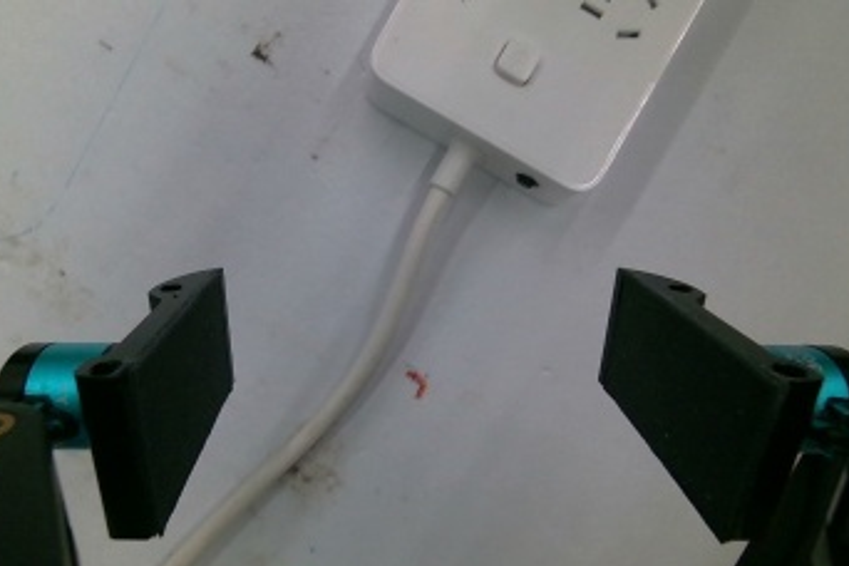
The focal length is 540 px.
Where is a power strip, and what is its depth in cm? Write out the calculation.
Location: (525, 75)
Edge pixels: (373, 96), (649, 96)
Apparent span = 649 − 373 = 276 px
Actual span ≈ 9.0 cm
Distance = focal length × actual span / apparent span = 540 × 9.0 / 276 = 17.6 cm
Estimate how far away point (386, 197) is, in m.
0.201
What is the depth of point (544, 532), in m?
0.207
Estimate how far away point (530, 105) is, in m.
0.172
